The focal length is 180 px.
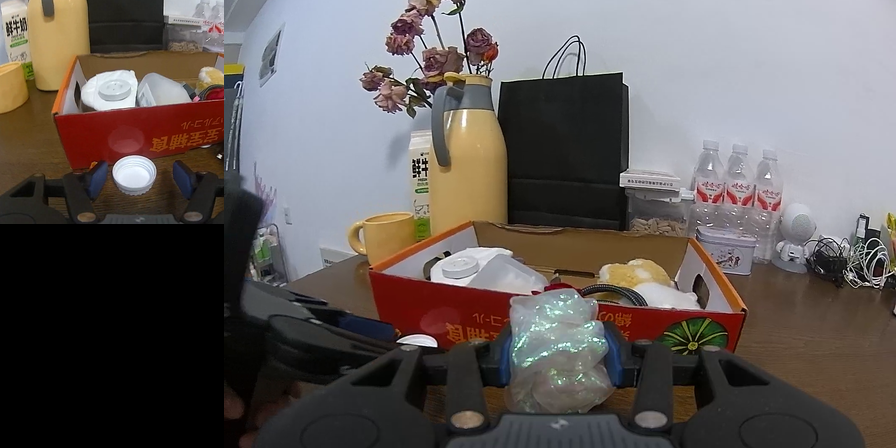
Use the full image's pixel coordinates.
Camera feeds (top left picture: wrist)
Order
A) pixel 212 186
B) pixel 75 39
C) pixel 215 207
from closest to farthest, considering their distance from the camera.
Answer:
pixel 212 186 → pixel 215 207 → pixel 75 39

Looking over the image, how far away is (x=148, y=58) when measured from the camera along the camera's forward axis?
359 mm

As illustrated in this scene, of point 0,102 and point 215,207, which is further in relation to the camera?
point 0,102

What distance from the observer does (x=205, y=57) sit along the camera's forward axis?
36.5cm

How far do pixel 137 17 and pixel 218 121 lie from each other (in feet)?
1.211

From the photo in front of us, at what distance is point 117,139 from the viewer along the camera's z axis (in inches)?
6.61

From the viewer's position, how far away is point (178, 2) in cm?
49.5

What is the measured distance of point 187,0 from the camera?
487 millimetres

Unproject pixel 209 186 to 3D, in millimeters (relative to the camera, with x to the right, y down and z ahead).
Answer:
(49, 38, 77)

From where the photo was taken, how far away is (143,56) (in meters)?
0.356

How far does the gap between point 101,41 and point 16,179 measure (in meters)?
0.400

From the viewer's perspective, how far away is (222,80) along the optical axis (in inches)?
9.85

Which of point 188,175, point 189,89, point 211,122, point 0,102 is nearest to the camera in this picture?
point 188,175

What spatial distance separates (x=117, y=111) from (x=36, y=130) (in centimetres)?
16.5

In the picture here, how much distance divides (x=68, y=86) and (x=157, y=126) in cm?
11.8

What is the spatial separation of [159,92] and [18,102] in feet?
0.892

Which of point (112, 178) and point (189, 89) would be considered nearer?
point (112, 178)

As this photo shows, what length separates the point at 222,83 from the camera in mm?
249

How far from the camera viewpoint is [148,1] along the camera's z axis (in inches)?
15.89

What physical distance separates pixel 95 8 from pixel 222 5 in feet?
1.369

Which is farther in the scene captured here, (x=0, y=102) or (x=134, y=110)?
(x=0, y=102)

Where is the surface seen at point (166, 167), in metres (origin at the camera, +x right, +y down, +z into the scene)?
(0.057, 0.059, 0.180)

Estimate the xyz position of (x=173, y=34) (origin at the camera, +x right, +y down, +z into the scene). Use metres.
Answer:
(0.157, -0.210, 0.435)
